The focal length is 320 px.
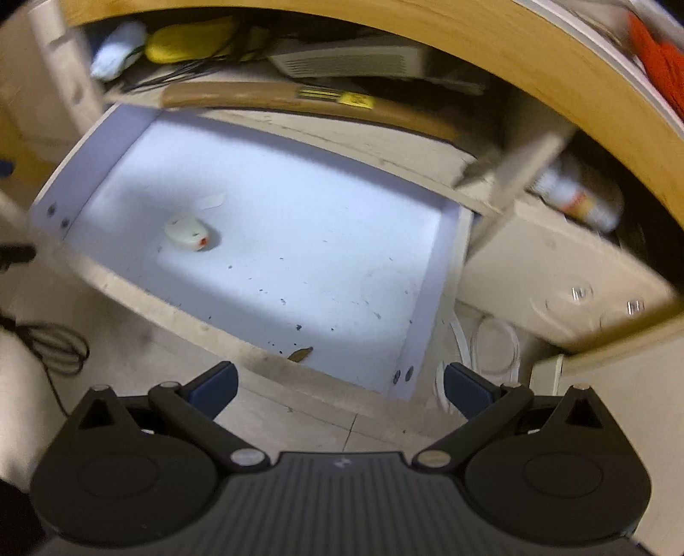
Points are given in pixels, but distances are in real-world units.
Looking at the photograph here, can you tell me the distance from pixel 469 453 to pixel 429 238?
0.28 meters

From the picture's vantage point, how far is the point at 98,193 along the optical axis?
0.932ft

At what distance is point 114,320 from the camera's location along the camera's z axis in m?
0.33

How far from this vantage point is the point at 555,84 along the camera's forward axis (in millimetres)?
114

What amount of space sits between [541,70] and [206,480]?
20.8 cm

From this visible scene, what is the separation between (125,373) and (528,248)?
1.450ft

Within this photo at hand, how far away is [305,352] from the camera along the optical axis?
25.9 cm

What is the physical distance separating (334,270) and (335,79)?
191 millimetres

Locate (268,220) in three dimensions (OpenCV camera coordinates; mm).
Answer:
(-71, -68, 298)

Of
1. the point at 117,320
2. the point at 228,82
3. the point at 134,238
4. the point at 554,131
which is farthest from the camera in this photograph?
the point at 117,320

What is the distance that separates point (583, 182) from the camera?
0.21 meters

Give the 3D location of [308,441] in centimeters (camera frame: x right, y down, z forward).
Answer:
(-3.6, 16.6, 32.0)

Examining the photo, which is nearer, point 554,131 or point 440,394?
point 554,131

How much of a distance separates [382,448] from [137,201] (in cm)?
38.8

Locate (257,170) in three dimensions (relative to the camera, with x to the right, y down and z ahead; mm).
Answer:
(-90, -129, 316)

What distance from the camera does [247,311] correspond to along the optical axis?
26.6 centimetres

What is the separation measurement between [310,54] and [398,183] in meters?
0.17

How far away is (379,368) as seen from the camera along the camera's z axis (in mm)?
263

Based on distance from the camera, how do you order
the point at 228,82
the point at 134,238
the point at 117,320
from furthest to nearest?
1. the point at 117,320
2. the point at 134,238
3. the point at 228,82

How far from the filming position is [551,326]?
30.6 centimetres

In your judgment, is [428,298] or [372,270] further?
[372,270]

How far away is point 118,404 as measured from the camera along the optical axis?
0.215ft

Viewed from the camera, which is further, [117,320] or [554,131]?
[117,320]
